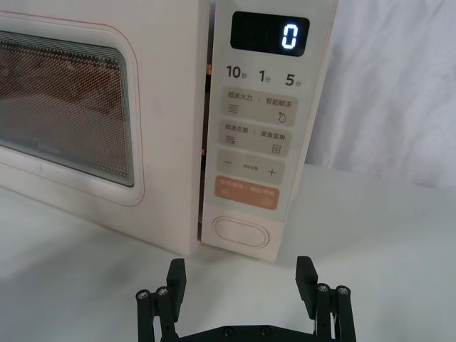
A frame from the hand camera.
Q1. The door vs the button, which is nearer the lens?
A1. The door.

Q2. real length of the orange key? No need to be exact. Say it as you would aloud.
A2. Six centimetres.

